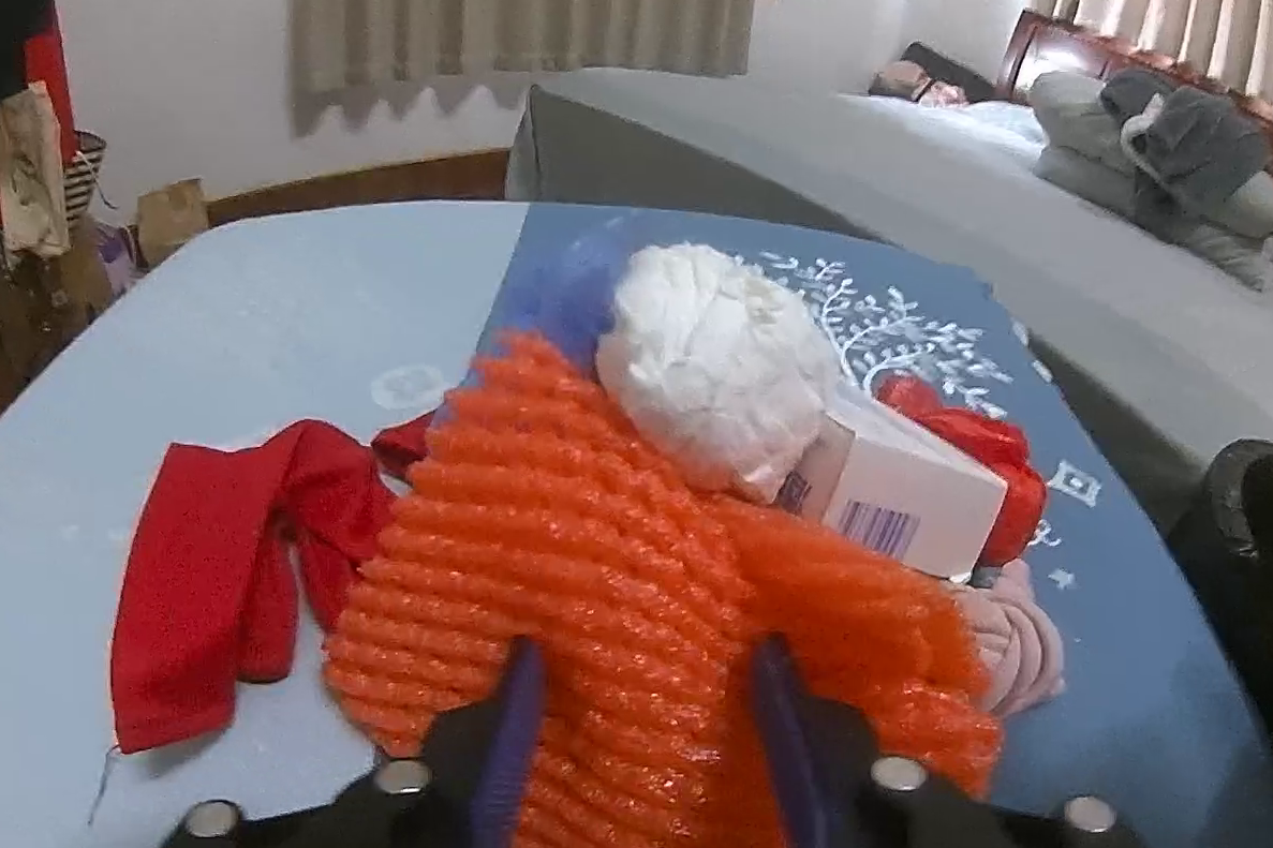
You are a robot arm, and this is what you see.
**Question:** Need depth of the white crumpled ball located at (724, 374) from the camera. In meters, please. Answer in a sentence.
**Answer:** Relative to the camera, the white crumpled ball located at (724, 374) sits at a depth of 0.118 meters.

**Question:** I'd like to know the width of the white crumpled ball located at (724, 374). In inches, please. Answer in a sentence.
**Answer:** To grasp the white crumpled ball located at (724, 374), the gripper must open about 1.8 inches.

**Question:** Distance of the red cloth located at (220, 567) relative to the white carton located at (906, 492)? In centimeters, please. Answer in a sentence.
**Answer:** Going straight from the white carton located at (906, 492) to the red cloth located at (220, 567) covers 16.8 centimeters.

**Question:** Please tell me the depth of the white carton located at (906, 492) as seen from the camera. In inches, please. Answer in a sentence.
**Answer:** The range from the camera to the white carton located at (906, 492) is 5.4 inches.

